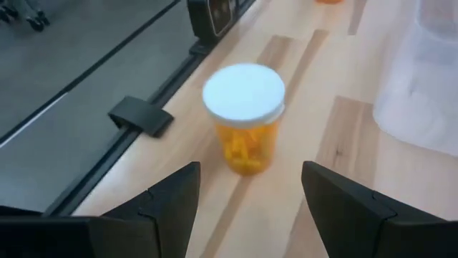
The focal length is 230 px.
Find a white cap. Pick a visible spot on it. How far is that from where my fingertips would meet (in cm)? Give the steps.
Where the fingertips would meet: pixel (253, 171), depth ≈ 10.9 cm
White cap: pixel (244, 89), depth ≈ 12.4 cm
Forward = object depth − fingertip depth = 12.4 − 10.9 = 1.5 cm
Right of the fingertips ≈ -0.3 cm
Down from the fingertips ≈ -4.1 cm
Distance = √(forward² + right² + down²) = √(1.5² + (-0.3)² + (-4.1)²) = 4.4 cm
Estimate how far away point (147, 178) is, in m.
0.175
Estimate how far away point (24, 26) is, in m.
2.233
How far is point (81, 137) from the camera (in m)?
1.313
